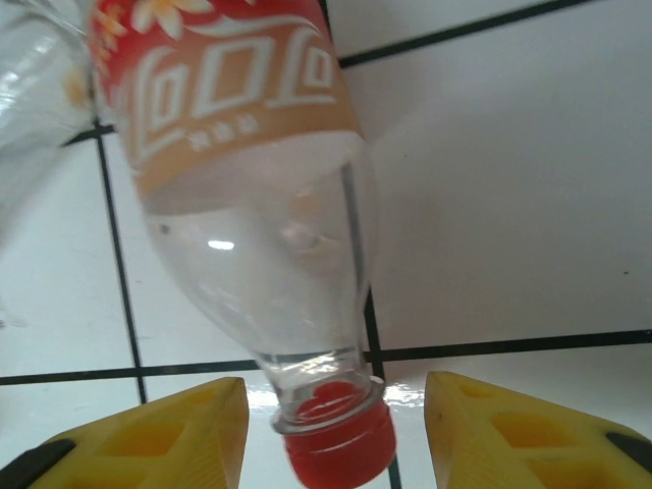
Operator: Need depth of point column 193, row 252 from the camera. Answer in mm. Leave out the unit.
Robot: 88
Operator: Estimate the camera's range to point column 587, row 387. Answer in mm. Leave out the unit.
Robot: 121
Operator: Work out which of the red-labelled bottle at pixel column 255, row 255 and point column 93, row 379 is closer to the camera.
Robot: red-labelled bottle at pixel column 255, row 255
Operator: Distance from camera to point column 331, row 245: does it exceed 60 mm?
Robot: yep
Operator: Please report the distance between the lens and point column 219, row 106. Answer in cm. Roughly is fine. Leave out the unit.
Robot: 8
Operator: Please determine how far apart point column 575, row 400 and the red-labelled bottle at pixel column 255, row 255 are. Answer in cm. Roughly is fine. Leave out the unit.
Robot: 11
